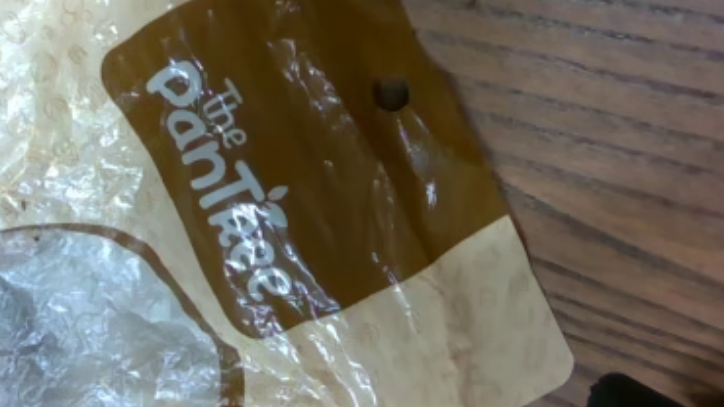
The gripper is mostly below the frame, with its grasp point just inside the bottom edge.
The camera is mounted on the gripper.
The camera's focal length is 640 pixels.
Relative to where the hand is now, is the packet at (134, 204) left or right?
left
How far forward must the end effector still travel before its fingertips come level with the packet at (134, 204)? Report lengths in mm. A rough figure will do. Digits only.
51
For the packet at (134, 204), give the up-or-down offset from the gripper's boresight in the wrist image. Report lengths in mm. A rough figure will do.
7 up
